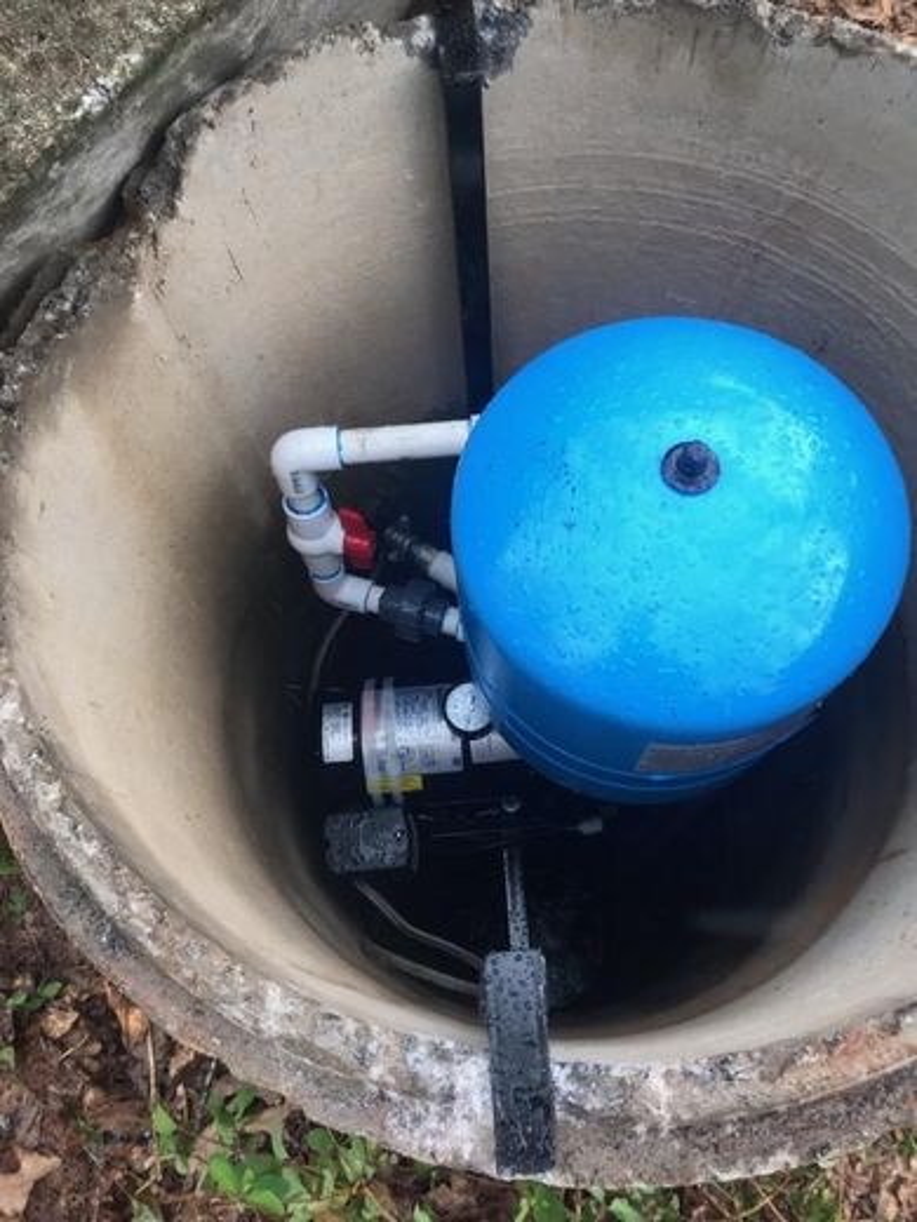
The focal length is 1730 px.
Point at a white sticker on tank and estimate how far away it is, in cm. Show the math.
Pixel: (715, 750)
Endpoints: (638, 769), (812, 715)
Apparent size = √((812 − 638)² + (769 − 715)²) = 182 px
True size ≈ 18.0 cm
Depth = focal length × true size / apparent size = 1730 × 18.0 / 182 = 171.1 cm
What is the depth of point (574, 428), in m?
1.63
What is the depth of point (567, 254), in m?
2.08
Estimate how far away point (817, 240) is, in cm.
197.4
